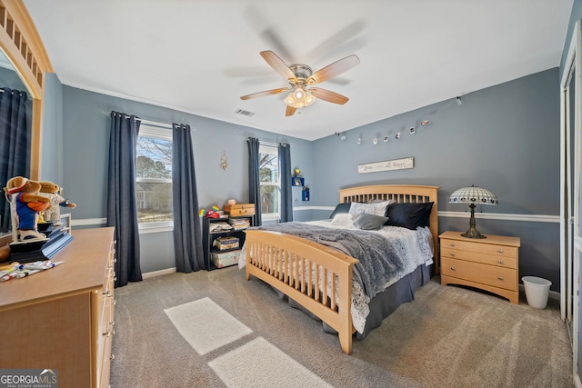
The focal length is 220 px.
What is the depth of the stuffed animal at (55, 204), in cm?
149.0
